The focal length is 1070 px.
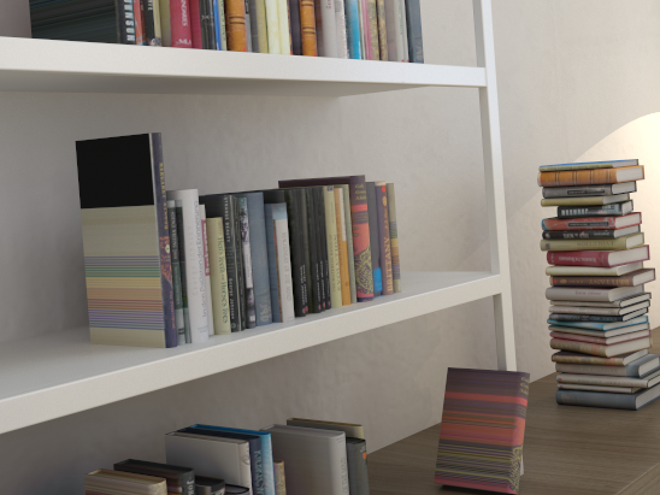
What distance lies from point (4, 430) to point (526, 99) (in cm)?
237

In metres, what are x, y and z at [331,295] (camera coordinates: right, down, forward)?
(0.00, 0.09, 2.03)

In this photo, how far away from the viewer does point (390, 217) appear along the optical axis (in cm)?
218

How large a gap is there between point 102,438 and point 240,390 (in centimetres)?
37

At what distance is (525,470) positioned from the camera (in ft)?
8.14

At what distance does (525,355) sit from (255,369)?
1234mm

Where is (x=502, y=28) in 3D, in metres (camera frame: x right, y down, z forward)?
(0.54, -0.69, 3.31)

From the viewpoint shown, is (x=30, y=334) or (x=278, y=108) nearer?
(x=30, y=334)

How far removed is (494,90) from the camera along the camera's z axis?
2.37 meters

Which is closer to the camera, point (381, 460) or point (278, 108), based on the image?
point (278, 108)

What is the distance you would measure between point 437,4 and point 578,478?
1397 millimetres

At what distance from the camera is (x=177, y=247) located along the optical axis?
5.69 feet

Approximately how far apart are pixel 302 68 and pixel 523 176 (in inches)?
65.5

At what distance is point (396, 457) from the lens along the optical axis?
8.85 feet

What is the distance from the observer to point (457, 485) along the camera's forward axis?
237cm

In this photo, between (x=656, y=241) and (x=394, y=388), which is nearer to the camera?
(x=394, y=388)

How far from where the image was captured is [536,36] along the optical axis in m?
3.48

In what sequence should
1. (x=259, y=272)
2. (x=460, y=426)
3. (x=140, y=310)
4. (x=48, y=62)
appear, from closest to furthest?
(x=48, y=62), (x=140, y=310), (x=259, y=272), (x=460, y=426)

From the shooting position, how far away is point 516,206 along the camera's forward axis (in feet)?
11.0

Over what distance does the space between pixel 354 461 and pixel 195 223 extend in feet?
1.98

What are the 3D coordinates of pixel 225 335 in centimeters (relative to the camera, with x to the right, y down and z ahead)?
(-17, 14, 180)

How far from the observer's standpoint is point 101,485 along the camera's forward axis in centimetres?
180

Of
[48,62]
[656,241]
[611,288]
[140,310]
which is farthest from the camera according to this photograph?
[656,241]
